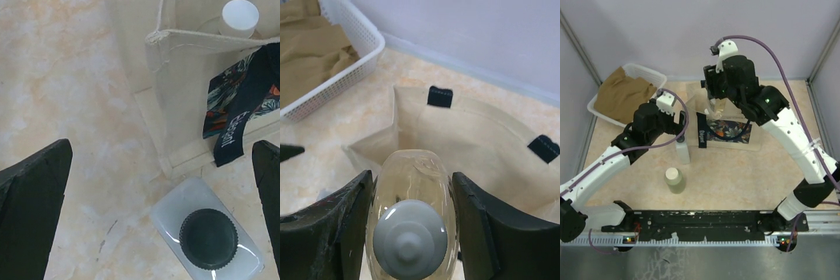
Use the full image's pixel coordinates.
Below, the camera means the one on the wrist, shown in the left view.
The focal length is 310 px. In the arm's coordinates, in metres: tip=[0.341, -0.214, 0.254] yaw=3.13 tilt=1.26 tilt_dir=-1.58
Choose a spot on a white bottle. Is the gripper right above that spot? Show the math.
White bottle: at (208, 240)
Where the gripper would land: (169, 201)
Gap right in the picture: about 0.026 m
Gap up in the picture: about -0.042 m
Picture right, in the arm's axes = (cos(yaw), sin(yaw)) = (cos(3.13), sin(3.13)) = (-1.000, 0.012)
Picture up, in the arm's axes = (-sin(yaw), cos(yaw)) = (-0.012, -1.000)
Move = gap right * picture right + gap up * picture up = 0.026 * (-1.000, 0.012) + (-0.042) * (-0.012, -1.000) = (-0.025, 0.042) m
Target = tip + move = (0.341, -0.214) + (-0.025, 0.042) = (0.316, -0.172) m
Length of the move = sqrt((-0.025)^2 + 0.042^2) = 0.049 m
Lined up (within 0.02 m)? 0.049 >= 0.02, so no
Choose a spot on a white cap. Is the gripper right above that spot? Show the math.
White cap: at (240, 16)
Where the gripper would land: (169, 201)
Gap right in the picture: about 0.062 m
Gap up in the picture: about 0.125 m
Picture right, in the arm's axes = (cos(yaw), sin(yaw)) = (cos(3.13), sin(3.13)) = (-1.000, 0.012)
Picture up, in the arm's axes = (-sin(yaw), cos(yaw)) = (-0.012, -1.000)
Move = gap right * picture right + gap up * picture up = 0.062 * (-1.000, 0.012) + 0.125 * (-0.012, -1.000) = (-0.064, -0.124) m
Target = tip + move = (0.341, -0.214) + (-0.064, -0.124) = (0.277, -0.338) m
Length of the move = sqrt((-0.064)^2 + (-0.124)^2) = 0.140 m
Lined up (within 0.02 m)? 0.140 >= 0.02, so no
